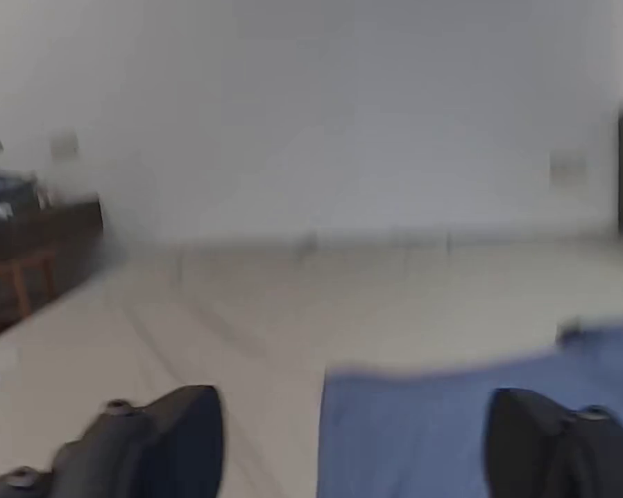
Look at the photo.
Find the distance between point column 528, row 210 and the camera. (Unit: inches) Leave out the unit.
56.2

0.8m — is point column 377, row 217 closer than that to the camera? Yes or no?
No.

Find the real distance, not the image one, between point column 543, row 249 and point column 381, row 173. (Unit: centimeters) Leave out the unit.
65.7

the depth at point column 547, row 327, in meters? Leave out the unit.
0.680

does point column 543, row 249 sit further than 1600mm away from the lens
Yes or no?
No.

